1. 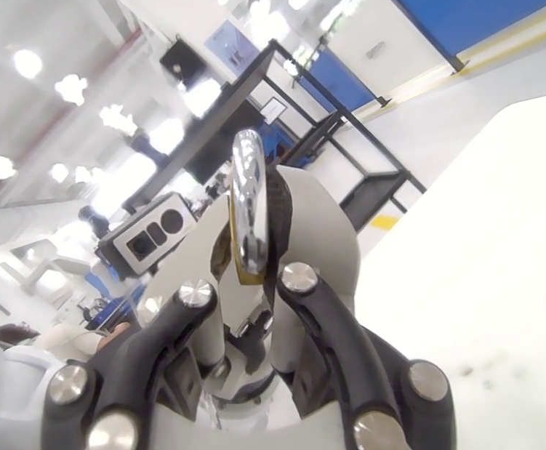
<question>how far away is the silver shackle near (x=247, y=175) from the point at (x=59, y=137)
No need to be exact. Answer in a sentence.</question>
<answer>Measured in 3D, the distance from the point at (x=59, y=137) to the silver shackle near (x=247, y=175) is 5.8 m.</answer>
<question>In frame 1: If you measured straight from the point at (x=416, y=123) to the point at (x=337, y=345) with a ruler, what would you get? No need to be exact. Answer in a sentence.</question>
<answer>The point at (x=337, y=345) lies at a distance from the point at (x=416, y=123) of about 3.3 m.</answer>
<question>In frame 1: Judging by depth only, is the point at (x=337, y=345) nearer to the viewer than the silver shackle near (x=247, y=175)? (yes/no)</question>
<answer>yes</answer>
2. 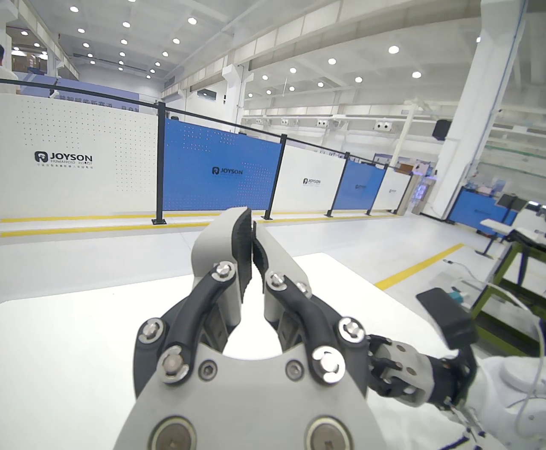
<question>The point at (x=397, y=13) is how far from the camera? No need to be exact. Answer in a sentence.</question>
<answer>Seen from the camera, the point at (x=397, y=13) lies at a depth of 3.8 m.</answer>
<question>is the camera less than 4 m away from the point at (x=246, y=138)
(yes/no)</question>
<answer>yes</answer>
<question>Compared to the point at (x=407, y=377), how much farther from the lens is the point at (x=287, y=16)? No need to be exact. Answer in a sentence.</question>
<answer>The depth gap between the point at (x=407, y=377) and the farther point at (x=287, y=16) is 4.3 m.</answer>
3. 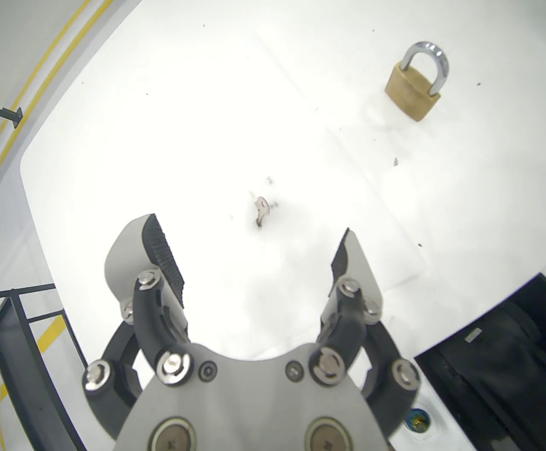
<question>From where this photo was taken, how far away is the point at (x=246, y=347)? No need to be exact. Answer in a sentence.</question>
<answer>The range from the camera to the point at (x=246, y=347) is 0.2 m.</answer>
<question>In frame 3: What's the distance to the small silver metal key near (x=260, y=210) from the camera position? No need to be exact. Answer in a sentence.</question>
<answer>The small silver metal key near (x=260, y=210) lies at roughly 0.2 m from the camera.</answer>
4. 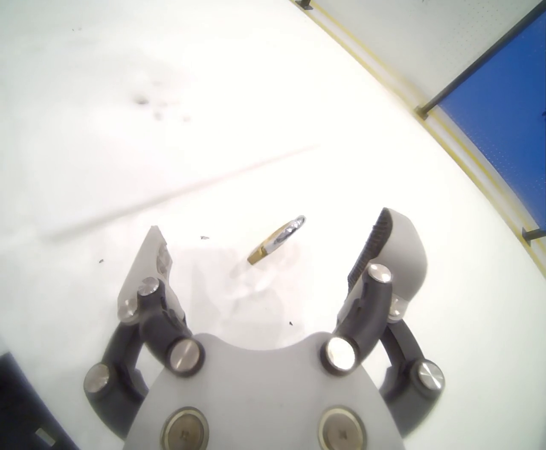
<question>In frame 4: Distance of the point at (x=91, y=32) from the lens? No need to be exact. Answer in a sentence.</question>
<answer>The point at (x=91, y=32) is at a depth of 0.2 m.</answer>
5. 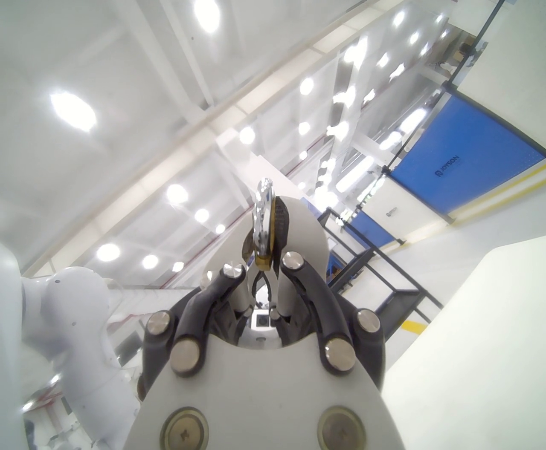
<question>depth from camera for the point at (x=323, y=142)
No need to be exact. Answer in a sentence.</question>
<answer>The point at (x=323, y=142) sits 5.5 m from the camera.</answer>
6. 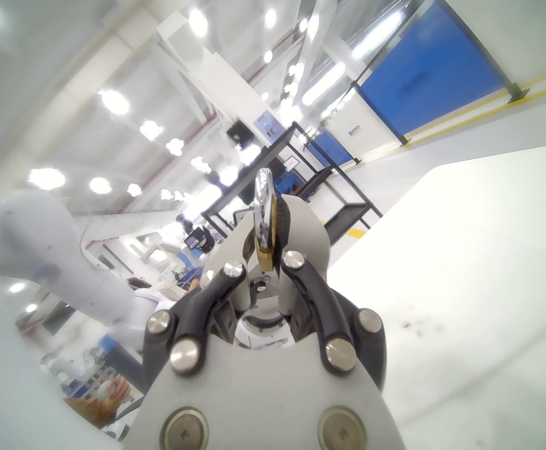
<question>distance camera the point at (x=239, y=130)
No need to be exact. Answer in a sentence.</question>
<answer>The point at (x=239, y=130) sits 3.4 m from the camera.</answer>
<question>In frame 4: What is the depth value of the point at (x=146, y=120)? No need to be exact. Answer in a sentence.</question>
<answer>The camera sees the point at (x=146, y=120) at a depth of 0.2 m.</answer>
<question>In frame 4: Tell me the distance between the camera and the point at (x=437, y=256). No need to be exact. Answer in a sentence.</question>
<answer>The z-distance from the camera to the point at (x=437, y=256) is 0.3 m.</answer>
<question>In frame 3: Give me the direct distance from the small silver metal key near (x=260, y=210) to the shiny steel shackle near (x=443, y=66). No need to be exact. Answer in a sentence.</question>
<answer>The distance from the small silver metal key near (x=260, y=210) to the shiny steel shackle near (x=443, y=66) is 0.2 m.</answer>
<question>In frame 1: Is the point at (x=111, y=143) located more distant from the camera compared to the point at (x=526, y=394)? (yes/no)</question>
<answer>yes</answer>
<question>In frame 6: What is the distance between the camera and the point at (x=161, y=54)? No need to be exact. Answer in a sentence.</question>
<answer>The estimated depth of the point at (x=161, y=54) from the camera is 3.1 m.</answer>
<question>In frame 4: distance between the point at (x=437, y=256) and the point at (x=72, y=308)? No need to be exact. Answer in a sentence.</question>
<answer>From the point at (x=437, y=256) to the point at (x=72, y=308) it is 0.4 m.</answer>
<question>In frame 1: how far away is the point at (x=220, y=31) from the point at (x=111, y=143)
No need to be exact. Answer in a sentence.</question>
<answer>Measured in 3D, the distance from the point at (x=111, y=143) to the point at (x=220, y=31) is 2.9 m.</answer>
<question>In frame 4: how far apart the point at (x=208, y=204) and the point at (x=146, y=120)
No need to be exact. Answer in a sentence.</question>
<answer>The estimated distance from the point at (x=146, y=120) to the point at (x=208, y=204) is 0.1 m.</answer>
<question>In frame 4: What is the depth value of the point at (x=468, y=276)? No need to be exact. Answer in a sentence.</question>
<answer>Looking through the camera, the point at (x=468, y=276) is about 0.3 m away.</answer>
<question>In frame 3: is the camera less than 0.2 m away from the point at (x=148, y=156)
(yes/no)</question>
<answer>no</answer>
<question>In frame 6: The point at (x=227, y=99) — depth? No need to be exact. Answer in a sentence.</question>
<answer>The distance between the camera and the point at (x=227, y=99) comes out to 3.2 m.</answer>
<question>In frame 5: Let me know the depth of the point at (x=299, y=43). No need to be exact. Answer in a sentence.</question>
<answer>The point at (x=299, y=43) has a depth from the camera of 3.5 m.</answer>
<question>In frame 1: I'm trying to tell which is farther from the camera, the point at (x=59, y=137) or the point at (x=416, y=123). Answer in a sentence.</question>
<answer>Between the point at (x=416, y=123) and the point at (x=59, y=137), the one that lies farther from the camera is the point at (x=59, y=137).</answer>
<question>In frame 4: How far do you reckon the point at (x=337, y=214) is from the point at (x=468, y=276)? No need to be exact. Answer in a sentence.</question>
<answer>The estimated distance from the point at (x=468, y=276) to the point at (x=337, y=214) is 0.2 m.</answer>
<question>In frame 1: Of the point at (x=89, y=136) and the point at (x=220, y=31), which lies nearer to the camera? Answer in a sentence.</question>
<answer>Looking at the point at (x=89, y=136) and the point at (x=220, y=31), what sits nearer the lens is the point at (x=220, y=31).</answer>
